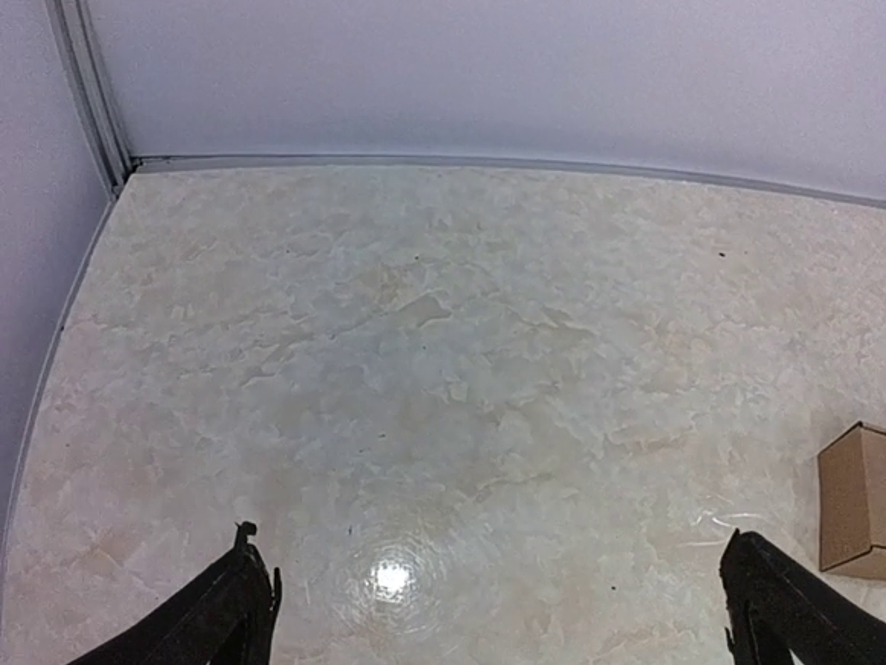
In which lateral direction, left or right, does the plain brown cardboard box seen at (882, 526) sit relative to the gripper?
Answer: right
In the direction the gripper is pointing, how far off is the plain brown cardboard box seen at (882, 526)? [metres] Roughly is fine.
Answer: Close to 0.14 metres.
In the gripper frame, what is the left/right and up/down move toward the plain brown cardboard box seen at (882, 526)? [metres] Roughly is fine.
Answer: It's 0.29 metres to the right and 0.19 metres down in the gripper's frame.
